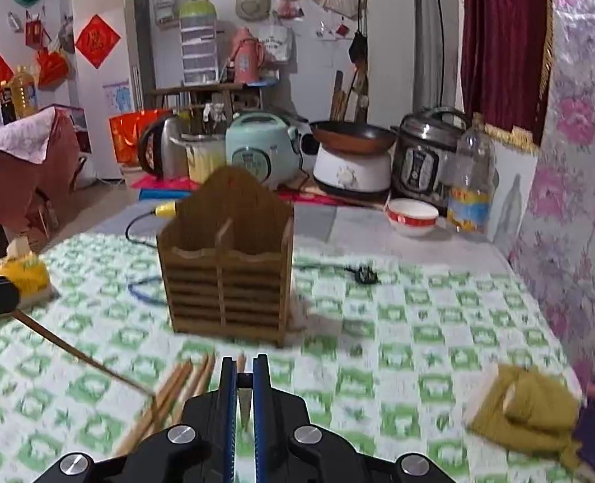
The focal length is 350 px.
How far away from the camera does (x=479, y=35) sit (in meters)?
0.821

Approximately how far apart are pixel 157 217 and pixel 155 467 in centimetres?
78.8

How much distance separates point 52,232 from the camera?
69.99 inches

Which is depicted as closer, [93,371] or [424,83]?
[93,371]

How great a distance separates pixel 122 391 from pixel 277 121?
2.776 feet

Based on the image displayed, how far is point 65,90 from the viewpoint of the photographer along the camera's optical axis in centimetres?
237.8

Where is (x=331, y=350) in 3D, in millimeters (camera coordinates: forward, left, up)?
(390, -42, -127)

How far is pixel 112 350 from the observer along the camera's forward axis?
358 mm

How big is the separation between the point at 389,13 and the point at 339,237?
1.920 m

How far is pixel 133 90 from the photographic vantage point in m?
2.146

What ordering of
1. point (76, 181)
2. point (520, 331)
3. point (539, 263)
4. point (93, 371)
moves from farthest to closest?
point (76, 181) > point (539, 263) > point (520, 331) > point (93, 371)

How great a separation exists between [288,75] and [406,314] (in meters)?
2.268

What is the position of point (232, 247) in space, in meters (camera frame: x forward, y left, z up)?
(0.385, 0.073, -0.007)

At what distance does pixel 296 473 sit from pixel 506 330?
0.489 metres

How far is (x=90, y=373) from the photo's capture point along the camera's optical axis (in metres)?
0.317

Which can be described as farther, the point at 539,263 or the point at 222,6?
the point at 222,6

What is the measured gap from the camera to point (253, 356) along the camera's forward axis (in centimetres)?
37.8

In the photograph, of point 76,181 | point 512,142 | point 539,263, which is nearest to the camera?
point 539,263

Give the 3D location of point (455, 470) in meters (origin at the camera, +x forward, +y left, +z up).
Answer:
(0.237, -0.153, -0.197)

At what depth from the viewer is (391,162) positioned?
0.962 meters

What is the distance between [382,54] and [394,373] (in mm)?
2188

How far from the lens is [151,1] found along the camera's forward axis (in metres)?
2.033

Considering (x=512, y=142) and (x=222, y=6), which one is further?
(x=222, y=6)
